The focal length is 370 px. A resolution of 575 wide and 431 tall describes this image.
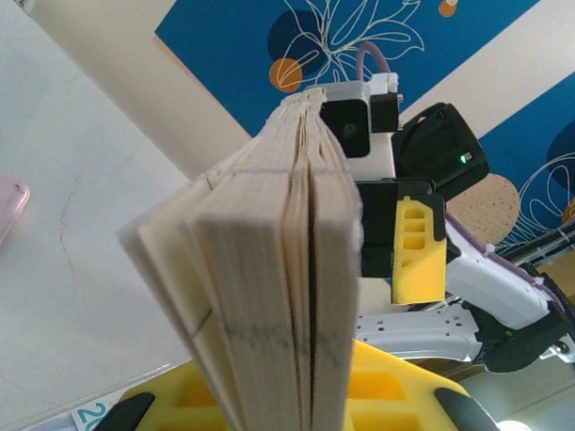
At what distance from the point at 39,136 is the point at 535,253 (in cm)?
86.5

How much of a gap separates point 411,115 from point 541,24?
0.223 meters

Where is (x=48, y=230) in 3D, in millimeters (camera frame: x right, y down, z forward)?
(-295, 18, 453)

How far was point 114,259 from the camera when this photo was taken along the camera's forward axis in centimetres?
49.7

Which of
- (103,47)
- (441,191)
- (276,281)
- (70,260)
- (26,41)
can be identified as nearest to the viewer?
(276,281)

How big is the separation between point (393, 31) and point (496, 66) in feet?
0.573

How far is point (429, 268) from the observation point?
0.187m

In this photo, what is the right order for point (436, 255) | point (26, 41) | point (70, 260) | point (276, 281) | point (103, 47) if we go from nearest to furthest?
point (276, 281) → point (436, 255) → point (70, 260) → point (26, 41) → point (103, 47)

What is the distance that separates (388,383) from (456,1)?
66.4 cm

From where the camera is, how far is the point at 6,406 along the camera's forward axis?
13.04 inches

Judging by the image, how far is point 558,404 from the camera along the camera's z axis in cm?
178.5

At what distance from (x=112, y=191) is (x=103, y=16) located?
0.379 m

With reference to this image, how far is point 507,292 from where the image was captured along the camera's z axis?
1.367 feet

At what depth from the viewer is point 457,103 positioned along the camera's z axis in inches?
24.82

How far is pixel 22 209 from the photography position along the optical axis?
443 mm

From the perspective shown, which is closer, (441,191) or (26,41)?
(441,191)

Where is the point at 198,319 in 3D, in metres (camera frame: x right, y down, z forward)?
(-0.012, 0.014, 0.051)

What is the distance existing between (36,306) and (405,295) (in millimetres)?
394

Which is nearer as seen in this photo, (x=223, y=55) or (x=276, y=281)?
(x=276, y=281)

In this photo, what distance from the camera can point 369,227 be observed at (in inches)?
9.81

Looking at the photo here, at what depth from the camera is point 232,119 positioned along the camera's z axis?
2.407 ft

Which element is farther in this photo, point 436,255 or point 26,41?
point 26,41

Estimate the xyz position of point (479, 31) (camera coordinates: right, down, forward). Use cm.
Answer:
(30.3, -29.1, 57.6)
